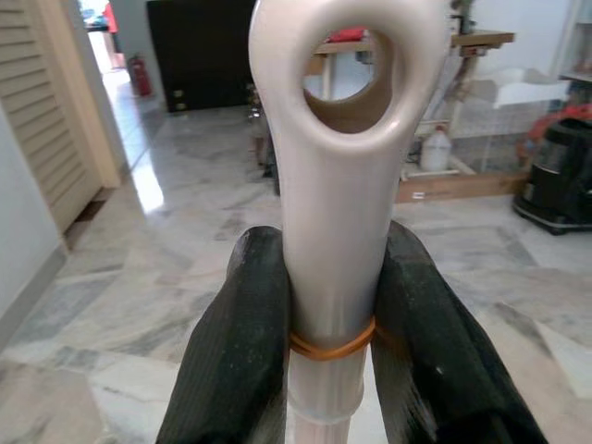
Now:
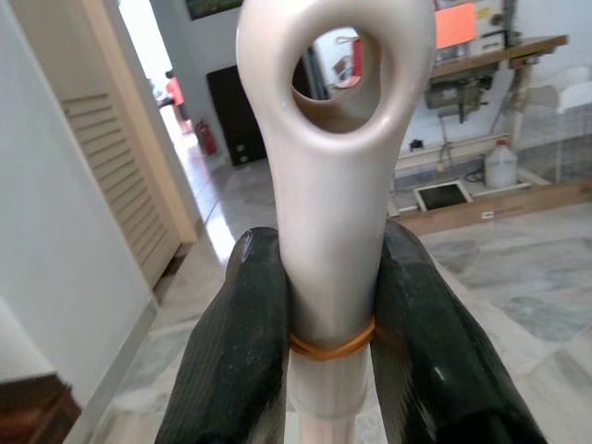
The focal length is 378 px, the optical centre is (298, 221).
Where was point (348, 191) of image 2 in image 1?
moved
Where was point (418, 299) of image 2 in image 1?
on the gripper
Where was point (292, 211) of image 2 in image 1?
moved
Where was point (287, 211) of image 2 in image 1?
moved
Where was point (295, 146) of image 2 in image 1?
moved
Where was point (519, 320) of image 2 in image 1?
hidden
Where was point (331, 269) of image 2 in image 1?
moved
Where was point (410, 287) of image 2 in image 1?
on the gripper
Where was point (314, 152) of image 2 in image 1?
moved
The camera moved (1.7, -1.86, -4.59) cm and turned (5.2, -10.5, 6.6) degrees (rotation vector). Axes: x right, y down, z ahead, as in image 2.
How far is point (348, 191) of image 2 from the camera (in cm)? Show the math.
In image 1: it moved, so can't triangulate
Estimated depth ~ 6.3 cm
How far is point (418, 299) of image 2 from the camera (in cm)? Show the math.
In image 1: it moves with the camera, so can't triangulate
Estimated depth ~ 6.7 cm
